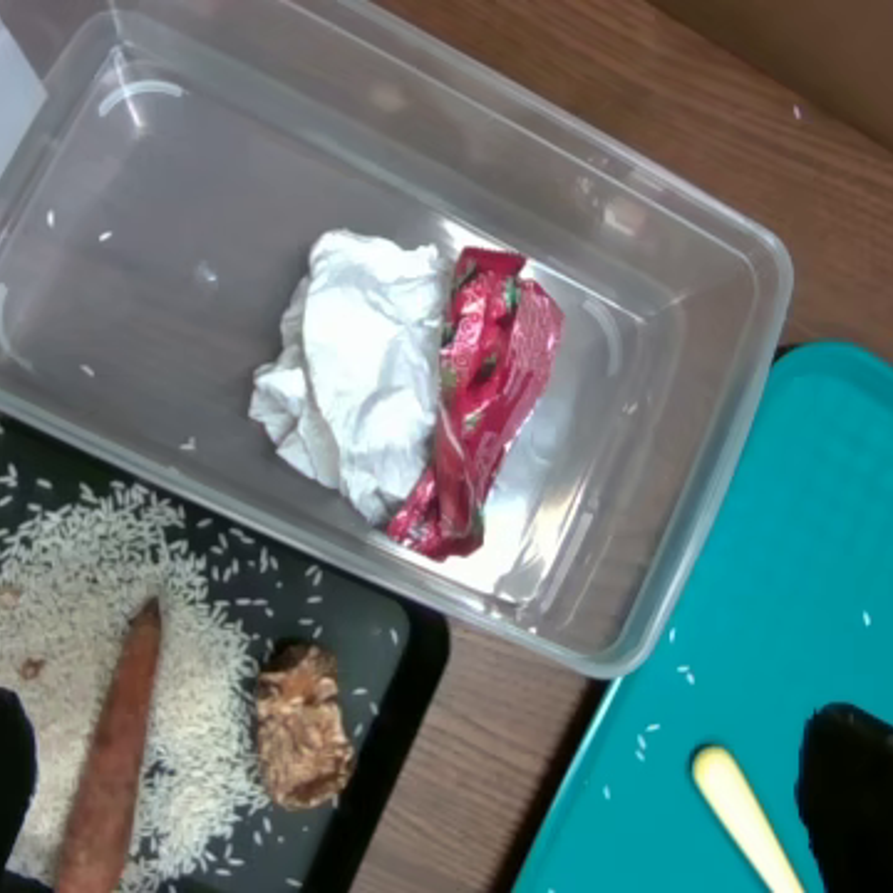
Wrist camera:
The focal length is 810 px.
[request] Which side of the gripper, from the camera's view, would an incorrect description put the orange-brown carrot stick at (95, 852) on, right or left?
[reply] right
[request] Going left to right through the image, is the orange-brown carrot stick at (95, 852) the first of the orange-brown carrot stick at (95, 852) and the yellow spoon at (718, 772) you would count?
[reply] yes
